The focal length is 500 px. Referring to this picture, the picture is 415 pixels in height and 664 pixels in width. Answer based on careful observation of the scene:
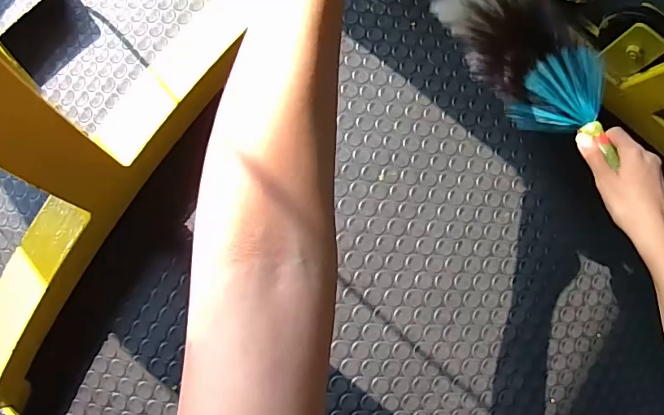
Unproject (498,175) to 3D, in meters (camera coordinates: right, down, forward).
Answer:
(0.195, -0.037, 0.568)

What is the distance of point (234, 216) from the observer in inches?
7.86

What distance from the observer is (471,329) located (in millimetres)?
535

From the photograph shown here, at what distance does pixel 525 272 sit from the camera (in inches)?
21.72

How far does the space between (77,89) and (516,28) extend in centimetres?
51.9

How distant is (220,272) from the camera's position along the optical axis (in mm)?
197

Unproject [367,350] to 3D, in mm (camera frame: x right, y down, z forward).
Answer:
(33, 154, 528)

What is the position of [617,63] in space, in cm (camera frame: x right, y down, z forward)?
(33.9, -17.5, 51.8)

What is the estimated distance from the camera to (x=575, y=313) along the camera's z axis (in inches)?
21.44

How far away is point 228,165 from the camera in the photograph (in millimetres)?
205

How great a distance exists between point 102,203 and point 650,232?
0.501 meters

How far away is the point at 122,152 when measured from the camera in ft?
1.589

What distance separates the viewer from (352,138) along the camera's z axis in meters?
0.571

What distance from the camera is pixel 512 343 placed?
535 mm
